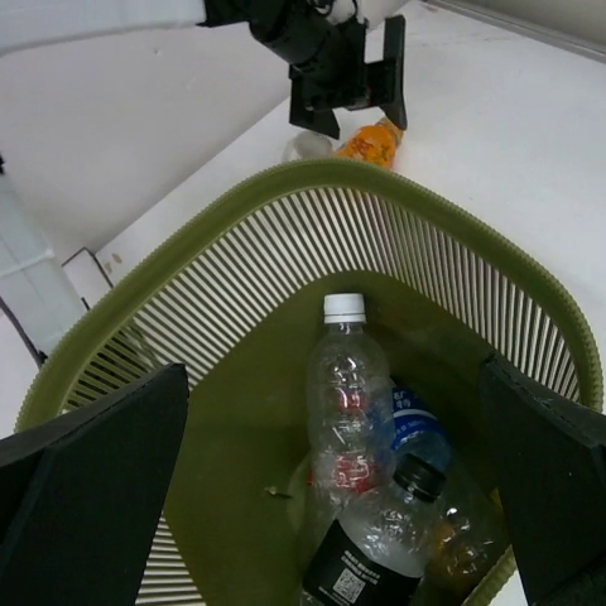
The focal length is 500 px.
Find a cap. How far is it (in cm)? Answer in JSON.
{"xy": [415, 476], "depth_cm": 31.1}
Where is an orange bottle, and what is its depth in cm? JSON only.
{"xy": [376, 142], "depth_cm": 63.3}
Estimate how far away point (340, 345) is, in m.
0.36
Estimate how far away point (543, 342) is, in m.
0.23
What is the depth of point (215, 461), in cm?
37.9
